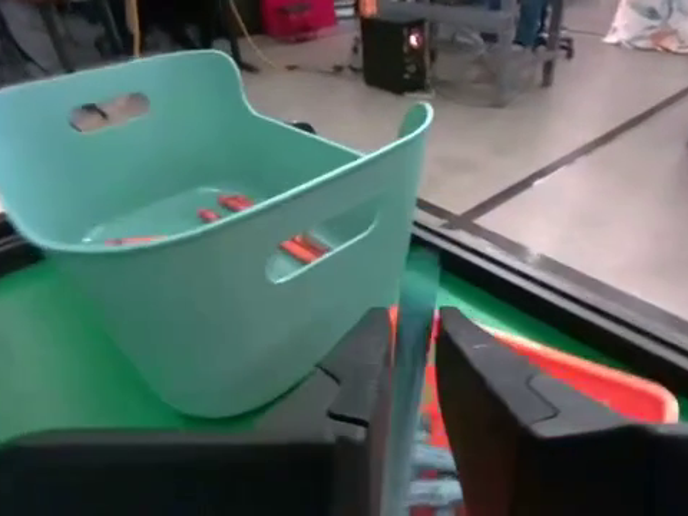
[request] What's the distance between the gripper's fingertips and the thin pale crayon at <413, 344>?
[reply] 7 millimeters.
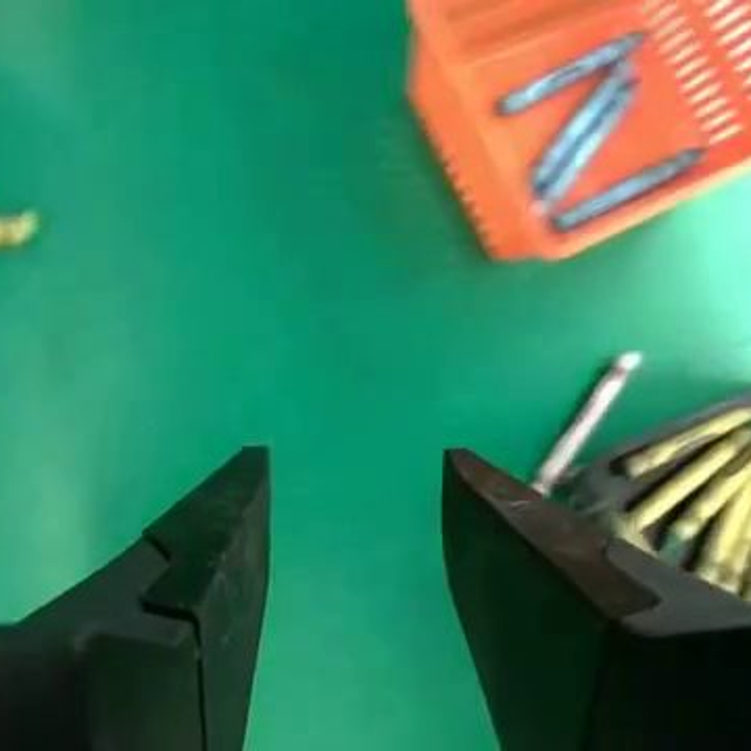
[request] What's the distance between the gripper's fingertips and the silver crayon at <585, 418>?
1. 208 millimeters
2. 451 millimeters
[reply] 1. 208 millimeters
